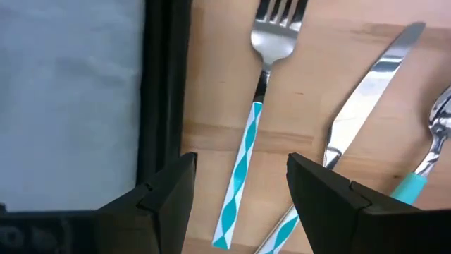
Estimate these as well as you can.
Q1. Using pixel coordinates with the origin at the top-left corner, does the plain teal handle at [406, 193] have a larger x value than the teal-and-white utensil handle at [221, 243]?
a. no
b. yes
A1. b.

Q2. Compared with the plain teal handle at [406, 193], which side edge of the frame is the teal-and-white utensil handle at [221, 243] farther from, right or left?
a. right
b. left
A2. a.

